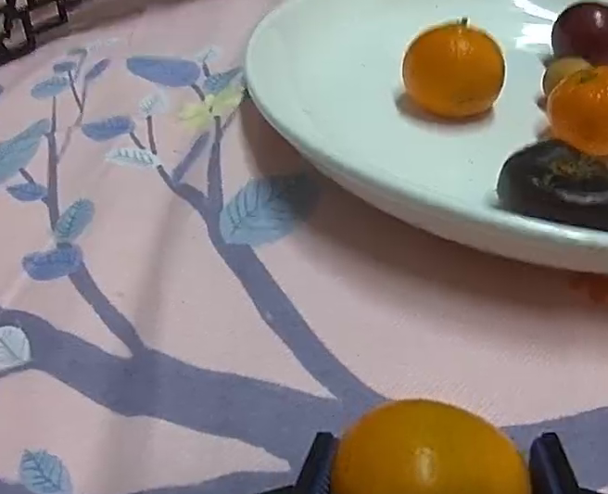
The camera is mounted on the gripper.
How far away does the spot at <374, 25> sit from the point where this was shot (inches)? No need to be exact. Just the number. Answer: 11
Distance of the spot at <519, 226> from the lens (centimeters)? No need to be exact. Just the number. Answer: 13
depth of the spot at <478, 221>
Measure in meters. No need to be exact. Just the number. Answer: 0.14
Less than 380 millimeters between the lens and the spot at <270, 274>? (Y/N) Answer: Y
